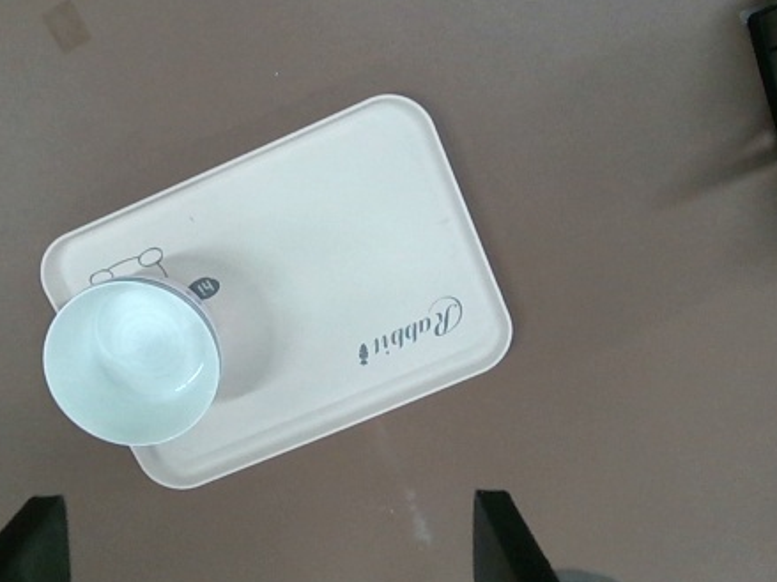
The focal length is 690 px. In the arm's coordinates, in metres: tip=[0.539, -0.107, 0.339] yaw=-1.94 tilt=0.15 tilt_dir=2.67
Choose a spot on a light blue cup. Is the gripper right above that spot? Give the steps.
Light blue cup: pixel (131, 349)
Where the gripper would land: (310, 219)
Offset right in the image ≈ -0.132 m
Offset up in the image ≈ -0.093 m
Image right, in the arm's axes = (cos(yaw), sin(yaw)) = (cos(-1.94), sin(-1.94)) = (-0.361, -0.933)
Image up, in the arm's axes = (-sin(yaw), cos(yaw)) = (0.933, -0.361)
Move = offset right × image right + offset up × image up = -0.132 × (-0.361, -0.933) + (-0.093) × (0.933, -0.361) = (-0.039, 0.157) m
New position = tip + move = (0.539, -0.107) + (-0.039, 0.157) = (0.500, 0.050) m
Distance to move = √((-0.039)² + 0.157²) = 0.162 m
Lined up (within 0.02 m)? 0.162 ≥ 0.02, so no
